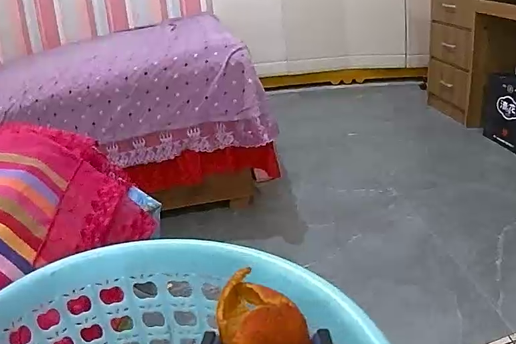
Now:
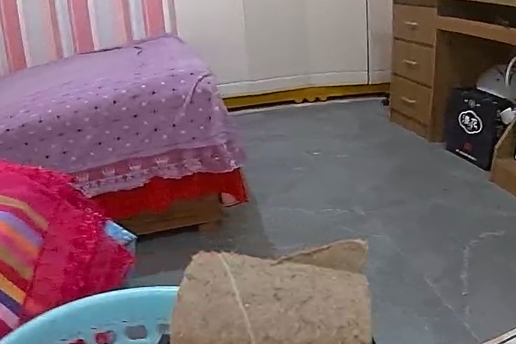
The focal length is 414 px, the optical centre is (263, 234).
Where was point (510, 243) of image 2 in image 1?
out of view
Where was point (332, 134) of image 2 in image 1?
[368, 116]
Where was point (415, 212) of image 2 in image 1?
[451, 196]
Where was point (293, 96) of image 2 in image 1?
[329, 77]
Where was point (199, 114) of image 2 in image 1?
[233, 86]
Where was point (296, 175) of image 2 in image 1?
[331, 154]
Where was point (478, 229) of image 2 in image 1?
[514, 216]
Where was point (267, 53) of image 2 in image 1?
[303, 33]
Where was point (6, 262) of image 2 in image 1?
[18, 219]
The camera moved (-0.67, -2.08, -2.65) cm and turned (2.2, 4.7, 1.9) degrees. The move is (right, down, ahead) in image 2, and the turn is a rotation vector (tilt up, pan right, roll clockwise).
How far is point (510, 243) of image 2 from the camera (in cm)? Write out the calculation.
Same point in image 1: out of view, so can't triangulate
Depth ≈ 112.6 cm
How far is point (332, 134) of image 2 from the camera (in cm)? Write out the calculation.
Same point in image 1: (368, 116)
Lens distortion: too large to triangulate
Depth ≈ 200.4 cm
